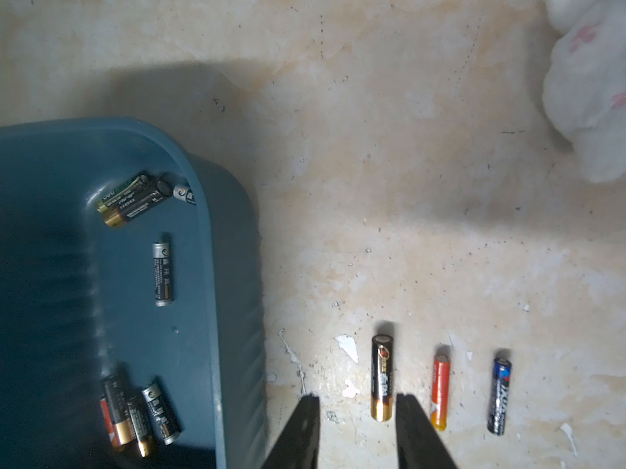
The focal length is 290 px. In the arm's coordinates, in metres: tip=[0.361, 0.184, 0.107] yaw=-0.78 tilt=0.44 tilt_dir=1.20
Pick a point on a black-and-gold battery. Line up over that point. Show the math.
Black-and-gold battery: at (383, 342)
Spot straight below the gripper: (378, 323)
Offset right in the picture ≈ 0.003 m
Offset up in the picture ≈ -0.007 m
Picture right, in the arm's axes = (cos(yaw), sin(yaw)) = (cos(-0.78), sin(-0.78)) = (0.711, -0.703)
Picture up, in the arm's axes = (-sin(yaw), cos(yaw)) = (0.703, 0.711)
Move = offset right × picture right + offset up × picture up = 0.003 × (0.711, -0.703) + (-0.007) × (0.703, 0.711) = (-0.003, -0.007) m
New position = tip + move = (0.361, 0.184) + (-0.003, -0.007) = (0.358, 0.177) m
Length of the move = √((-0.003)² + (-0.007)²) = 0.008 m
Lined up to begin with (within 0.02 m)? 0.008 < 0.02, so yes
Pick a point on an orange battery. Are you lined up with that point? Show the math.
Orange battery: at (442, 361)
Spot straight below the gripper: (378, 323)
Offset right in the picture ≈ 0.040 m
Offset up in the picture ≈ -0.017 m
Picture right, in the arm's axes = (cos(yaw), sin(yaw)) = (cos(-0.78), sin(-0.78)) = (0.711, -0.703)
Picture up, in the arm's axes = (-sin(yaw), cos(yaw)) = (0.703, 0.711)
Move = offset right × picture right + offset up × picture up = 0.040 × (0.711, -0.703) + (-0.017) × (0.703, 0.711) = (0.016, -0.040) m
New position = tip + move = (0.361, 0.184) + (0.016, -0.040) = (0.377, 0.144) m
Length of the move = √(0.016² + (-0.040)²) = 0.043 m
Lined up (within 0.02 m)? 0.043 ≥ 0.02, so no
